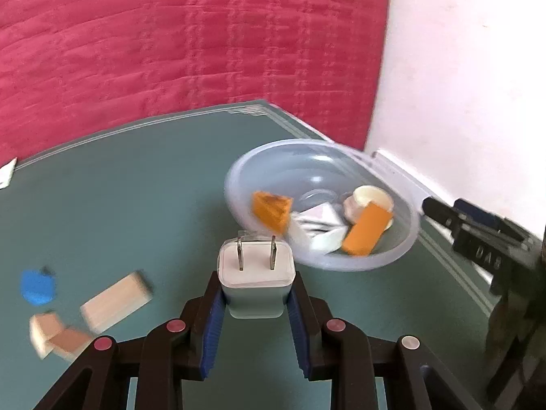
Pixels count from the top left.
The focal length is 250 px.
### Sorting objects by depth in ascending order, with depth measured from the camera, which comes first, the white plug adapter or the wooden block at (x=117, y=300)?
1) the white plug adapter 2) the wooden block
1

### Suppose I flip the picture like a mirror. Where does the white plug adapter land relative to the wooden block at (x=117, y=300): left or right?
1) left 2) right
1

### Of the two sideways gaps around the wooden block at (x=117, y=300), is the gap to the left border the larger one?
1) no 2) yes
1

### Is it true that the white plug adapter is closer to the camera than the wooden block at (x=117, y=300)?
1) no 2) yes
2

